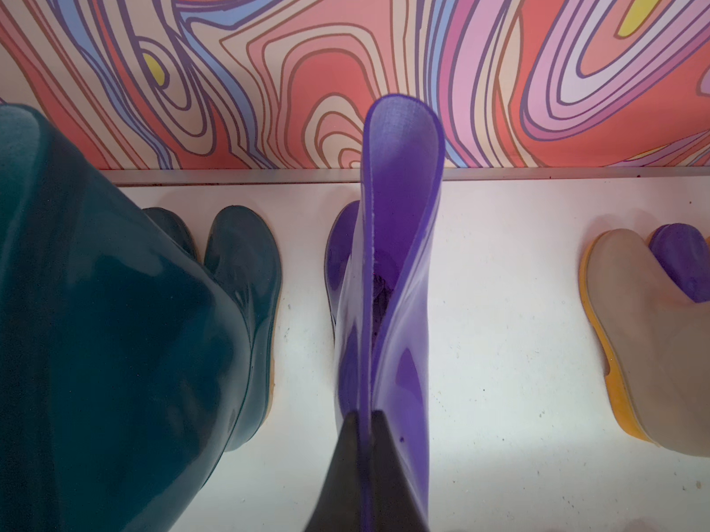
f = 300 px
how much further back is the surface at (237, 155) compared to the surface at (405, 20)
(in cm) Return JSON.
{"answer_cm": 14}

Say which is nearer to the lens: the surface at (623, 167) or the surface at (368, 55). Return JSON.
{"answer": "surface at (368, 55)"}

the depth at the surface at (229, 117)? (in cm) Return JSON.
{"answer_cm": 36}

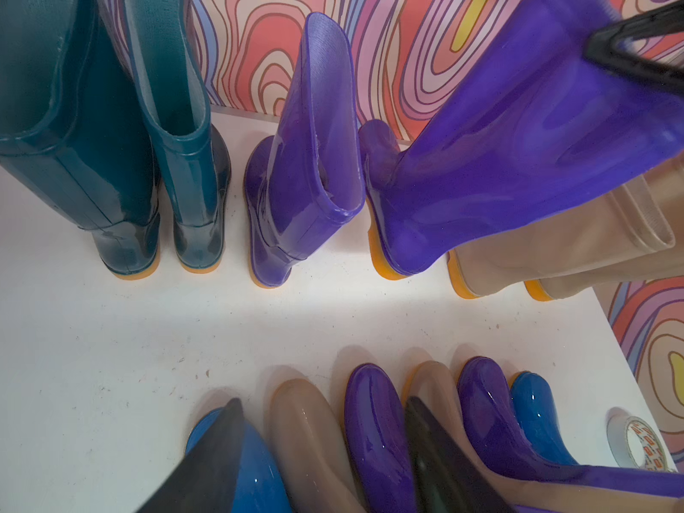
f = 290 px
Say which is nearer to the lens: the surface at (82, 284) or the surface at (566, 373). Return JSON.
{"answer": "surface at (82, 284)"}

the depth at the surface at (443, 270)? (in cm) Return JSON.
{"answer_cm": 55}

